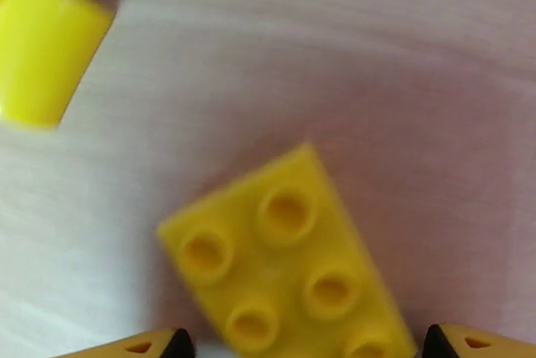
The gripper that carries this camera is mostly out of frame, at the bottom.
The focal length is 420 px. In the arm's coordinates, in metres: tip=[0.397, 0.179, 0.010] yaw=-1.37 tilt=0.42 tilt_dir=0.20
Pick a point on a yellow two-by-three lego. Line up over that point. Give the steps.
Yellow two-by-three lego: at (289, 271)
Spot straight below the gripper: (312, 349)
Gap right in the picture: about -0.004 m
Gap up in the picture: about 0.027 m
Picture right, in the arm's axes = (cos(yaw), sin(yaw)) = (cos(-1.37), sin(-1.37)) = (0.199, -0.980)
Picture up, in the arm's axes = (-sin(yaw), cos(yaw)) = (0.980, 0.199)
Move = gap right * picture right + gap up * picture up = -0.004 * (0.199, -0.980) + 0.027 * (0.980, 0.199) = (0.026, 0.009) m
Goal = tip + move = (0.397, 0.179) + (0.026, 0.009) = (0.423, 0.188) m
Distance to move = sqrt(0.026^2 + 0.009^2) = 0.028 m
Lined up already (within 0.02 m)? 0.028 >= 0.02, so no
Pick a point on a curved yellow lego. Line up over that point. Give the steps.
Curved yellow lego: at (6, 43)
Spot straight below the gripper: (312, 349)
Gap right in the picture: about -0.065 m
Gap up in the picture: about 0.071 m
Picture right, in the arm's axes = (cos(yaw), sin(yaw)) = (cos(-1.37), sin(-1.37)) = (0.199, -0.980)
Picture up, in the arm's axes = (-sin(yaw), cos(yaw)) = (0.980, 0.199)
Move = gap right * picture right + gap up * picture up = -0.065 * (0.199, -0.980) + 0.071 * (0.980, 0.199) = (0.057, 0.078) m
Goal = tip + move = (0.397, 0.179) + (0.057, 0.078) = (0.454, 0.257) m
Distance to move = sqrt(0.057^2 + 0.078^2) = 0.097 m
Lined up already (within 0.02 m)? 0.097 >= 0.02, so no
